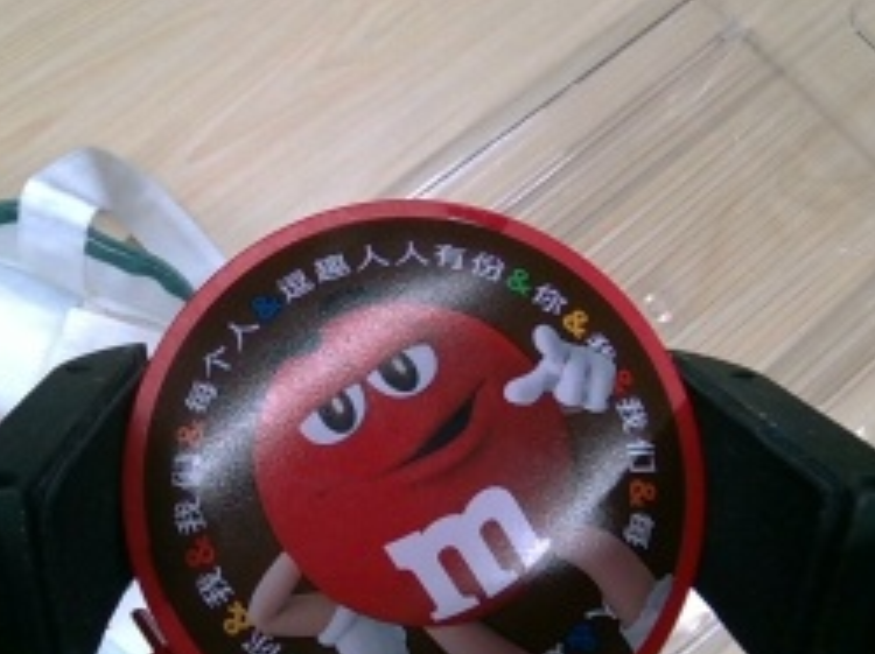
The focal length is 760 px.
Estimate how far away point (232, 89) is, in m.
0.341
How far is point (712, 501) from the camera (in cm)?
8.8
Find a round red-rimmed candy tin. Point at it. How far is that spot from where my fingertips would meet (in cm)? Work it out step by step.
Where the fingertips would meet: pixel (418, 412), depth ≈ 11.2 cm
Round red-rimmed candy tin: pixel (414, 459), depth ≈ 8.2 cm
Forward = object depth - fingertip depth = 8.2 - 11.2 = -3.0 cm
Right of the fingertips ≈ -0.3 cm
Down from the fingertips ≈ 0.5 cm
Total distance = sqrt(forward^2 + right^2 + down^2) = sqrt((-3.0)^2 + (-0.3)^2 + 0.5^2) = 3.1 cm
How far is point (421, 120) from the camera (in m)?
0.338
